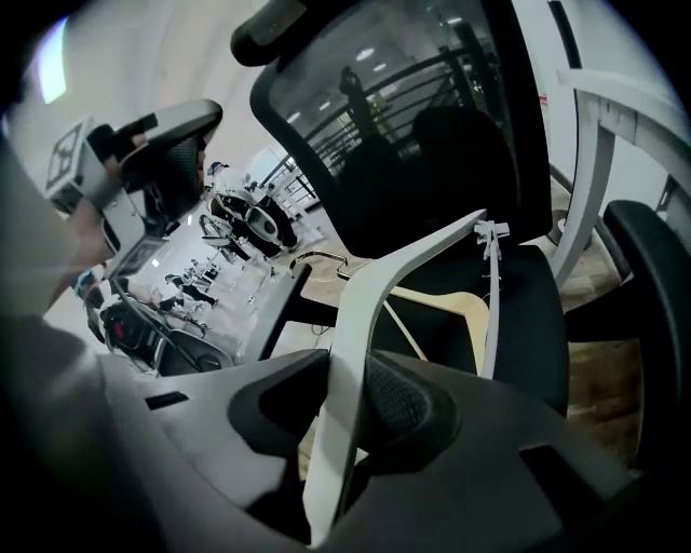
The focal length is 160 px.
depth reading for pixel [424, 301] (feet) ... 1.1
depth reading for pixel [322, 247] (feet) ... 6.2
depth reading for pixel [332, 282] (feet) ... 4.7
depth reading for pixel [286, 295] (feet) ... 1.1
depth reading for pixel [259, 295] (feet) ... 7.5
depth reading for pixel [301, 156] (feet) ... 1.0
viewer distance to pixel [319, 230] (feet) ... 7.4
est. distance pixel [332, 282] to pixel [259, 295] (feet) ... 4.9
